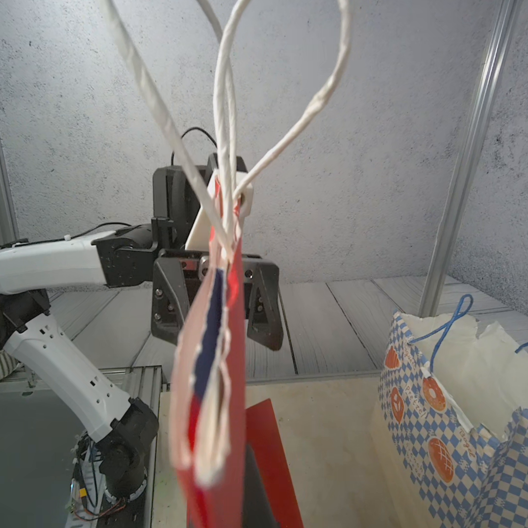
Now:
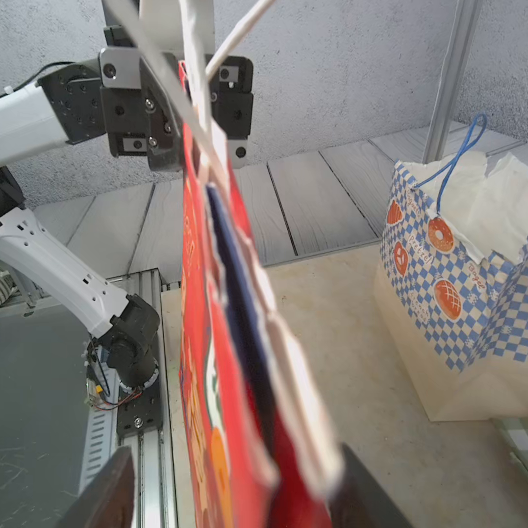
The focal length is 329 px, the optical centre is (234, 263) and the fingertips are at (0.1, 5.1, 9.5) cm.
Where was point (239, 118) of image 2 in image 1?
[263, 309]
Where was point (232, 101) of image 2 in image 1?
[256, 294]
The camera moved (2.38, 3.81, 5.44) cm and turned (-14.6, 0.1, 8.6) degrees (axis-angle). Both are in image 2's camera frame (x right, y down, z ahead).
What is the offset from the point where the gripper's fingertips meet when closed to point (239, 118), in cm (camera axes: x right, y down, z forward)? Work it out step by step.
Match in image 1: (263, 309)
Lens distortion: small, but non-square pixels can throw off triangulation
Estimated depth: about 22.6 cm
Right of the camera: about 0.4 cm
Down from the camera: about -9.3 cm
Offset = (right, down, depth) - fingertips = (0.4, -9.3, 22.6) - (0.1, 5.1, 9.5) = (0.3, -14.4, 13.1) cm
Between the fingers? no
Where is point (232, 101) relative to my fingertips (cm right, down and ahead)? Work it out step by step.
Match in image 1: (256, 294)
Lens distortion: small, but non-square pixels can throw off triangulation
Estimated depth: about 21.7 cm
Right of the camera: about -0.1 cm
Down from the camera: about -10.0 cm
Offset = (right, down, depth) - fingertips = (-0.1, -10.0, 21.7) - (0.1, 5.1, 9.5) = (-0.2, -15.1, 12.2) cm
Between the fingers? no
